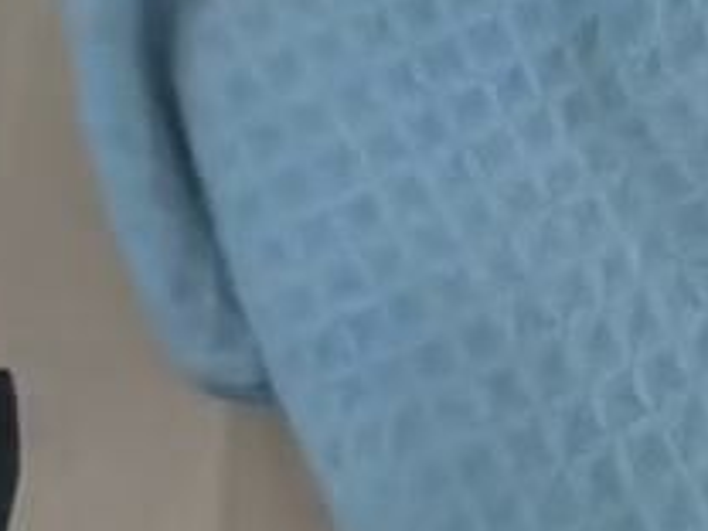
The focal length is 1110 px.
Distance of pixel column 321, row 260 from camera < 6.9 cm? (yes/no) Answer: no
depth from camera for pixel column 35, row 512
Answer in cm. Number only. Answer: 19.3
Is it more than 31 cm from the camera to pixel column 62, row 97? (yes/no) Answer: no
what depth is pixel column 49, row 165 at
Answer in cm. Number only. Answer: 18.5
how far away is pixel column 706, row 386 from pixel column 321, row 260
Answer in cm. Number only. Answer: 6.3
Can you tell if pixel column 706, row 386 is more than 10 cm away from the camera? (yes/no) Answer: yes
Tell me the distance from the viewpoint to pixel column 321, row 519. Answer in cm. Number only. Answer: 19.5
